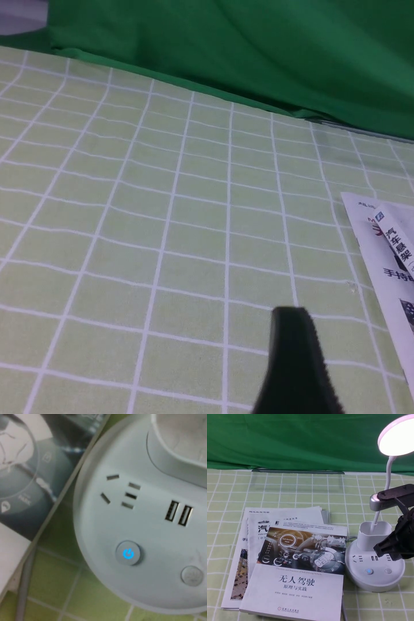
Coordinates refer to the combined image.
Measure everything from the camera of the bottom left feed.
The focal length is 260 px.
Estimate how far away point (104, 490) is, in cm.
18.1
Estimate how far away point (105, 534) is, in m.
0.187
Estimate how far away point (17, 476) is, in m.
0.154
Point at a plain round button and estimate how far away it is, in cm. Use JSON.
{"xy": [192, 576], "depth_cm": 18.9}
